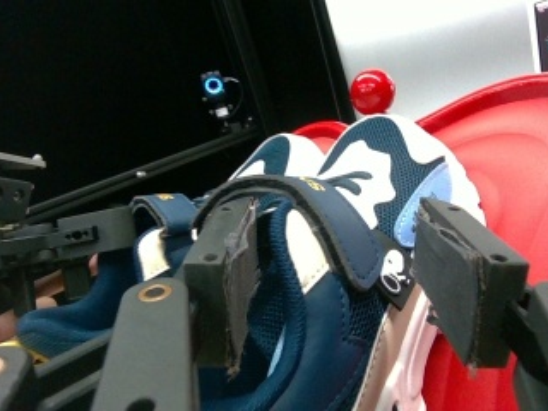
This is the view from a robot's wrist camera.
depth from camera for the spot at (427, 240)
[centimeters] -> 9.0 cm or so.
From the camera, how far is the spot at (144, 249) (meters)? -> 0.193 m from the camera.
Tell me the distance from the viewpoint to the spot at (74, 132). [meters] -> The depth is 1.065 m.
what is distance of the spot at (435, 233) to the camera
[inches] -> Its depth is about 3.3 in.
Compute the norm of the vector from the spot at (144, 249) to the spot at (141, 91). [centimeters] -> They're about 110.1 cm apart.
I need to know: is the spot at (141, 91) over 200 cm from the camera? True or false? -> False.
